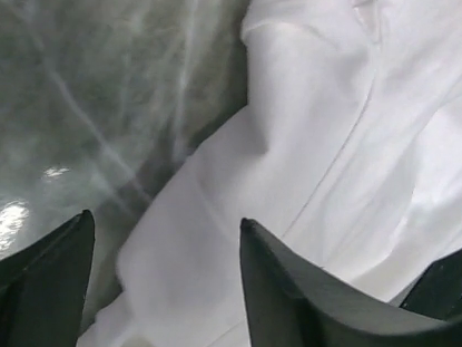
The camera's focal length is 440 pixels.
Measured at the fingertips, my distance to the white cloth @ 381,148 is 140 mm.
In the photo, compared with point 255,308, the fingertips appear higher.
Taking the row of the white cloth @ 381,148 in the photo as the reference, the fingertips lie below it.
